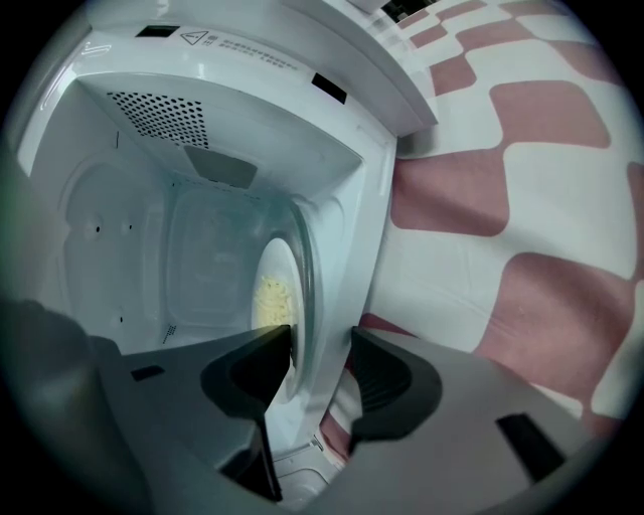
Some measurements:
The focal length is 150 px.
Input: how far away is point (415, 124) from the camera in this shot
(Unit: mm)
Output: 77
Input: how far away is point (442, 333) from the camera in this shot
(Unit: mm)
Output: 72
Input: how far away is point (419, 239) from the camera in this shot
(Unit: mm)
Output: 96
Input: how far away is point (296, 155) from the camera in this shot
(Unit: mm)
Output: 90
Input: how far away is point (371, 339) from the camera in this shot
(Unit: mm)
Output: 74
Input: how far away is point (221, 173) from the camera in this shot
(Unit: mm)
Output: 145
